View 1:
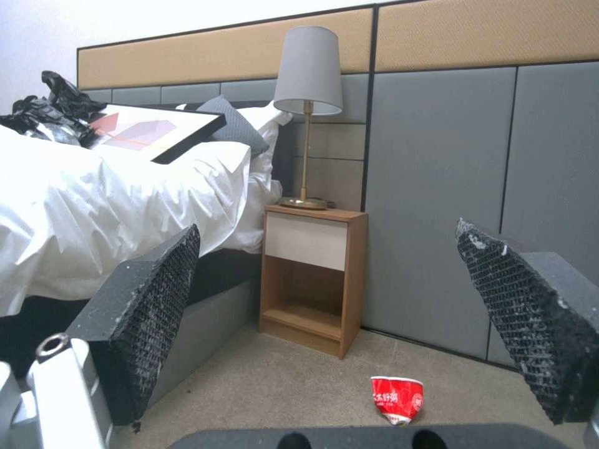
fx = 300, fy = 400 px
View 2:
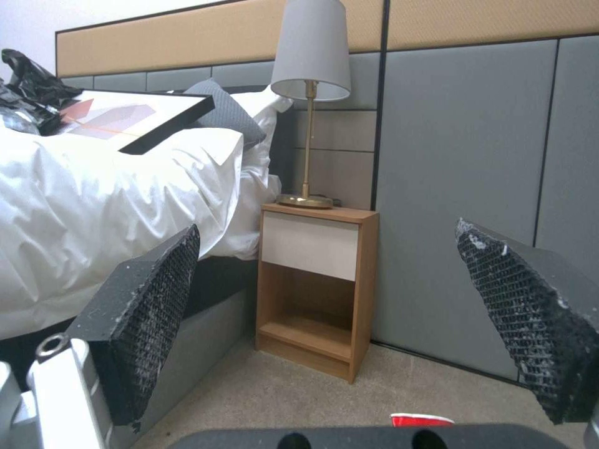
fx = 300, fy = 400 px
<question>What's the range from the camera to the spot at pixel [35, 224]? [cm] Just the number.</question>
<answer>51</answer>
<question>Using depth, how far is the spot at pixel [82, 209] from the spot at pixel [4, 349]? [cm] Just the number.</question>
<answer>21</answer>
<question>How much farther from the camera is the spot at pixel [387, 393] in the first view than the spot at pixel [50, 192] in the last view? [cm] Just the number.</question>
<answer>30</answer>
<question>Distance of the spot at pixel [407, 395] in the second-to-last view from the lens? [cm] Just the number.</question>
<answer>84</answer>
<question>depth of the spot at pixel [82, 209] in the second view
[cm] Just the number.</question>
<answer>58</answer>
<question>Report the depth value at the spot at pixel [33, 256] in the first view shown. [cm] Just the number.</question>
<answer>50</answer>
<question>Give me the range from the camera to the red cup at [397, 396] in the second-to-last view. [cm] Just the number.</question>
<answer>83</answer>
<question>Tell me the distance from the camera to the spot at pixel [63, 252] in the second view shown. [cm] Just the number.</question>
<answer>55</answer>
